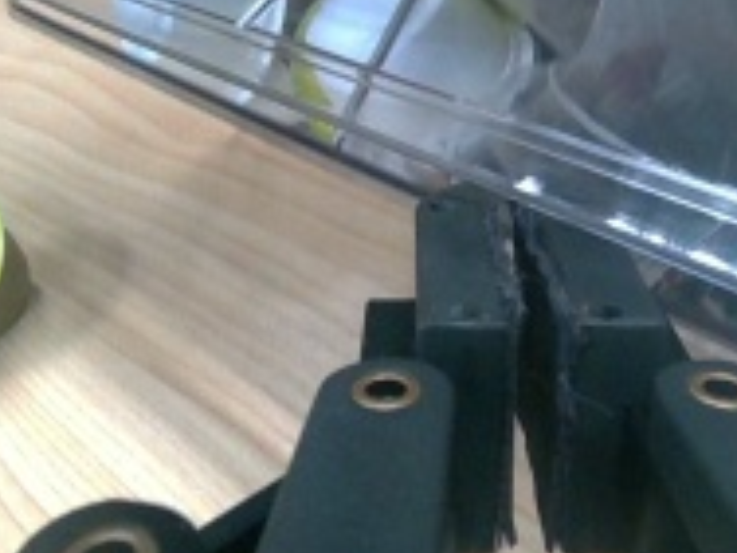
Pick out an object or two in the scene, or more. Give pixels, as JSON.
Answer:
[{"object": "pulled-out clear drawer", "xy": [248, 68]}]

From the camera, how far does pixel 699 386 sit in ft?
0.232

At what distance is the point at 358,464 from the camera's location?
6.3cm

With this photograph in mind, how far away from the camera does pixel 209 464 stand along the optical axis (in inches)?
8.28

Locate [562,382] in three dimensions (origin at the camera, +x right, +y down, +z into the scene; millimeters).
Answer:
(18, 10, 78)

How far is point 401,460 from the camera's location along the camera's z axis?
0.063 m

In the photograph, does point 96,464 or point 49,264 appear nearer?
point 96,464

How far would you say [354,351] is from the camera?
0.219m

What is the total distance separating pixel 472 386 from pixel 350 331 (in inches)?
5.68

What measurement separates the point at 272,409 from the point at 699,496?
16.2cm

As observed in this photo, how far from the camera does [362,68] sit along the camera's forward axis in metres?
0.168

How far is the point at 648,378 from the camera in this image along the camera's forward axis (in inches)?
3.03

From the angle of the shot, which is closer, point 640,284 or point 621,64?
point 640,284

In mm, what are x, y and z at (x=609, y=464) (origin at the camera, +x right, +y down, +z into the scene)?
(22, 17, 79)

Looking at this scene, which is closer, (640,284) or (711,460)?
(711,460)

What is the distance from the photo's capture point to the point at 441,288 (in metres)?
0.085

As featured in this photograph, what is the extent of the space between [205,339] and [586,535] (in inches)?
6.65
